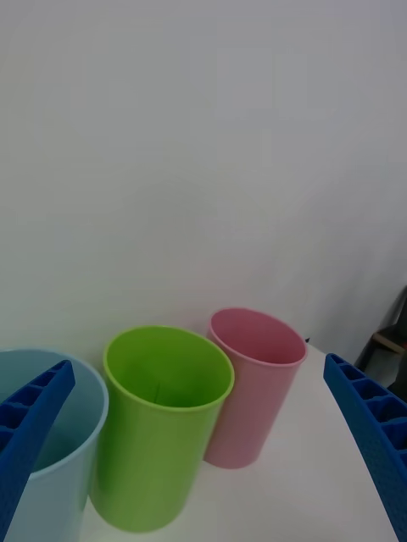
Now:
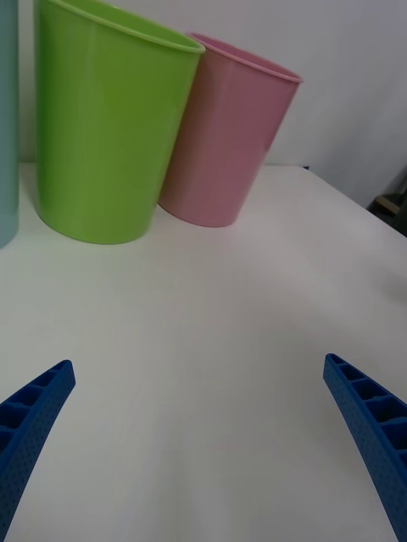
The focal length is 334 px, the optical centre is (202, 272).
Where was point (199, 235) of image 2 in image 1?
[233, 485]
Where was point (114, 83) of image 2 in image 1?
[169, 435]
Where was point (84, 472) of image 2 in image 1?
out of view
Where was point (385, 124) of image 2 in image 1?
[366, 287]
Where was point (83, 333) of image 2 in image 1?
out of view
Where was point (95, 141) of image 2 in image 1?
[152, 467]
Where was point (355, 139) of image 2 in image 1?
[344, 305]
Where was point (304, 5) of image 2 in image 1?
[286, 248]
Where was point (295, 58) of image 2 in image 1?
[285, 278]
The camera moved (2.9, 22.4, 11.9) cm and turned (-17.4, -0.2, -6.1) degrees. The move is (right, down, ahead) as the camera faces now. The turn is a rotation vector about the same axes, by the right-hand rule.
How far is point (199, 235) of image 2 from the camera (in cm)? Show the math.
Match in image 1: (233, 485)
Lens distortion: small
Without the rotation = (233, 485) rotated by (17.4, 0.2, 6.1) degrees = (215, 364)
Disparity in y = 364 - 235 = 129 px
Pixels from centre = 364 - 272 = 92 px
Depth = (focal length · move down - pixels from centre · move ahead) / disparity = (334 · 22.4 - 92 · 11.9) / 129 = (7481.6 - 1094.8) / 129 = 6386.8 / 129 = 49.5 cm
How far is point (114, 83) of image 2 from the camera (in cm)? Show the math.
Match in image 1: (169, 435)
Lens distortion: small
Without the rotation = (169, 435) rotated by (17.4, 0.2, 6.1) degrees = (163, 319)
Disparity in y = 319 - 83 = 236 px
Pixels from centre = 319 - 272 = 47 px
Depth = (focal length · move down - pixels from centre · move ahead) / disparity = (334 · 22.4 - 47 · 11.9) / 236 = (7481.6 - 559.3) / 236 = 6922.3 / 236 = 29.3 cm
